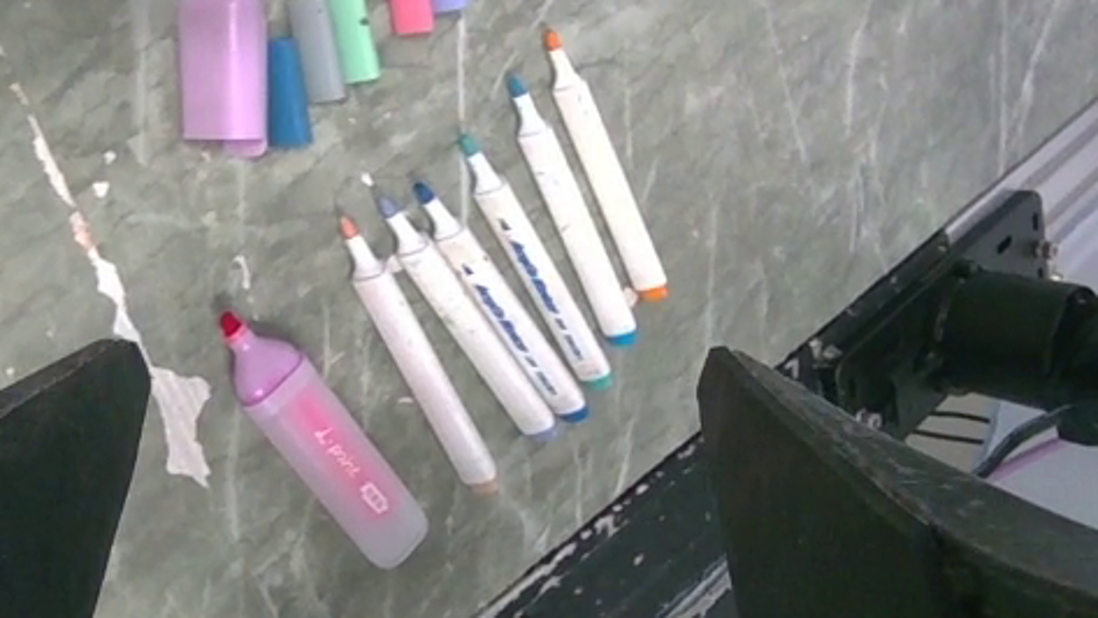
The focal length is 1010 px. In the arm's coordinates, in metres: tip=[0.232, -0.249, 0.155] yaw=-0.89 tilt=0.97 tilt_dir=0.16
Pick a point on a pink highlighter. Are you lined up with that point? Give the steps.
Pink highlighter: at (328, 449)
Spot straight below the gripper: (111, 262)
Error right in the picture: about 0.059 m
Error up in the picture: about -0.058 m
Picture right, in the arm's axes = (cos(yaw), sin(yaw)) = (cos(-0.89), sin(-0.89)) = (0.629, -0.777)
Picture up, in the arm's axes = (-sin(yaw), cos(yaw)) = (0.777, 0.629)
Move = error right * picture right + error up * picture up = 0.059 * (0.629, -0.777) + (-0.058) * (0.777, 0.629) = (-0.008, -0.082) m
New position = tip + move = (0.232, -0.249) + (-0.008, -0.082) = (0.224, -0.331) m
Distance to move = sqrt((-0.008)^2 + (-0.082)^2) = 0.082 m
Lined up (within 0.02 m)? 0.082 >= 0.02, so no
